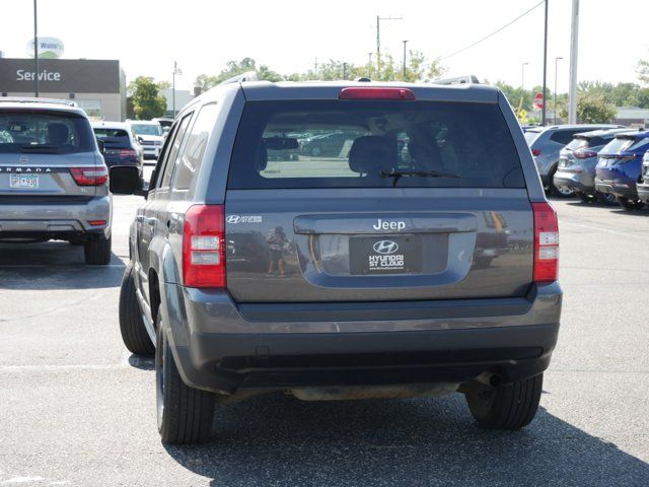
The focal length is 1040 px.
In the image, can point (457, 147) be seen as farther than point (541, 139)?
No

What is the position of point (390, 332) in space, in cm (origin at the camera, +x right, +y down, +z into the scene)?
(29, 39, 457)

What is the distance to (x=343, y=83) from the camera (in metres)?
4.93

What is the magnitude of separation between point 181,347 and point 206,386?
8.5 inches

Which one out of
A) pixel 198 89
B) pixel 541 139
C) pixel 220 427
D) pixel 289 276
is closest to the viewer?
pixel 289 276

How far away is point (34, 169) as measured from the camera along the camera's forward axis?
11.3 meters

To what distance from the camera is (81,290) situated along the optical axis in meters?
10.6

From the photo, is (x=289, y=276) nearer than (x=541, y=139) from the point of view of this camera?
Yes

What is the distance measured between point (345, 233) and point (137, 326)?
317 centimetres

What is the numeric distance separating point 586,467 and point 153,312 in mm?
2409

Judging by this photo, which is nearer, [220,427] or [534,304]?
[534,304]

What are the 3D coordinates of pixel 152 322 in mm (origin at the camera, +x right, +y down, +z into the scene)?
(-958, 438, 5820)

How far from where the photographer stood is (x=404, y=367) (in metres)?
4.66

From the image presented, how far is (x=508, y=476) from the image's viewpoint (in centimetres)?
479

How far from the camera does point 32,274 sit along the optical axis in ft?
39.0

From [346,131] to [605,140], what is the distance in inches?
773

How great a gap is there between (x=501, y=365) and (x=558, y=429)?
990 mm

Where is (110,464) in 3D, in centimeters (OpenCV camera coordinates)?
(-102, 105, 495)

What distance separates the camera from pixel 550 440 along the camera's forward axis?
17.6 ft

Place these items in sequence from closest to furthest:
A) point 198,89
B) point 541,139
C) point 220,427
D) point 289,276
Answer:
point 289,276 → point 220,427 → point 198,89 → point 541,139

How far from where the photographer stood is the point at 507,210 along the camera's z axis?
476cm

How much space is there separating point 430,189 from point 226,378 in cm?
125

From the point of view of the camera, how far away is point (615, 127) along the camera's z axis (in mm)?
26578
